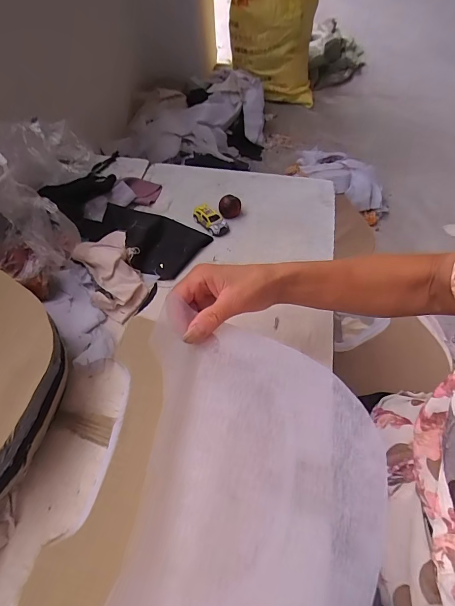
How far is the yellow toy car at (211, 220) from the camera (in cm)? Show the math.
Edges: (195, 207), (227, 234)
Real span ≈ 6.4 cm
Span in the image = sqrt((227 - 195)^2 + (234 - 207)^2) = 42 px
Focal length ≈ 360 px
Distance from the camera = focal length * real span / span in the image = 360 * 6.4 / 42 = 54.9 cm
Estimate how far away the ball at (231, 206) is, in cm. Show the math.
Edges: (230, 194), (229, 219)
Real span ≈ 4.0 cm
Span in the image = sqrt((230 - 229)^2 + (219 - 194)^2) = 25 px
Distance from the camera = focal length * real span / span in the image = 360 * 4.0 / 25 = 57.6 cm
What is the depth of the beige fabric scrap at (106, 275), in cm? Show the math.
Edges: (89, 242), (123, 323)
Real span ≈ 12.1 cm
Span in the image = sqrt((123 - 89)^2 + (323 - 242)^2) = 88 px
Distance from the camera = focal length * real span / span in the image = 360 * 12.1 / 88 = 49.5 cm
